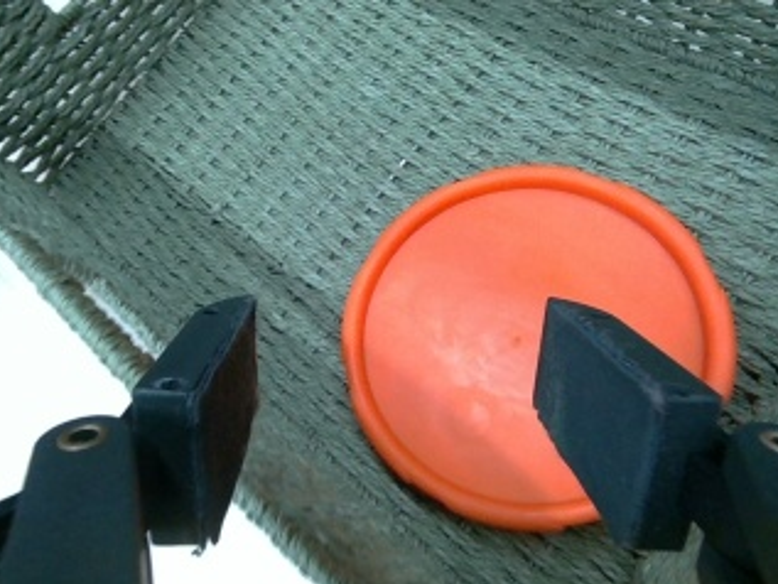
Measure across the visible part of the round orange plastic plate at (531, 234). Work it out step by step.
Real size ≈ 15.4 cm
Edge pixels: (391, 467), (666, 211)
Size in pixels = √((666 − 391)² + (467 − 211)²) = 376 px
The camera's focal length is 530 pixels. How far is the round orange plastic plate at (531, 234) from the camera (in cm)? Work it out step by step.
Depth = focal length × real size / size in pixels = 530 × 15.4 / 376 = 21.7 cm
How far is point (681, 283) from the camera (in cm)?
21.1
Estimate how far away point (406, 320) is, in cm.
23.7
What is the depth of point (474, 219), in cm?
24.0
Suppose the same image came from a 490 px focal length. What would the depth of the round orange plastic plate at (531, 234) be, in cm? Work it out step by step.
Depth = focal length × real size / size in pixels = 490 × 15.4 / 376 = 20.1 cm
